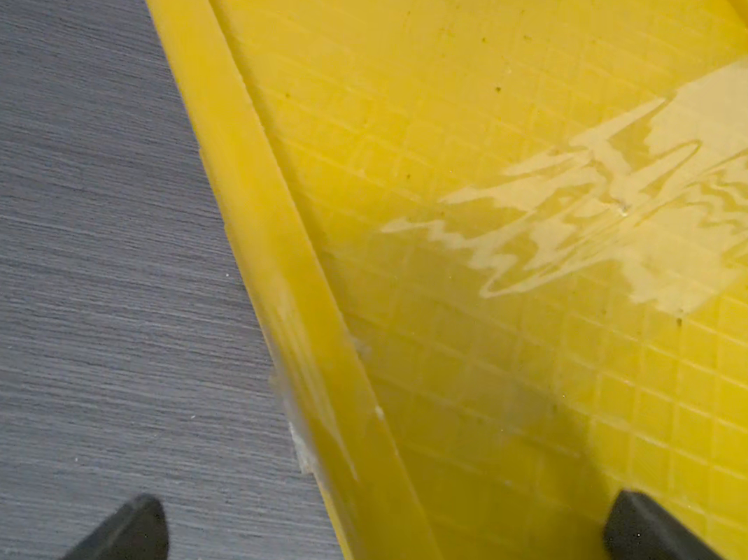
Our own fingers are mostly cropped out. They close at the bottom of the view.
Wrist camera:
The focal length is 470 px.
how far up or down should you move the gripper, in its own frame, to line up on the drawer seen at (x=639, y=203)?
Move 1.8 in up.
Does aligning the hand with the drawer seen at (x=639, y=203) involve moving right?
Yes
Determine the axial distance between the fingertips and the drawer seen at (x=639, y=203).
Around 1.9 in to go.
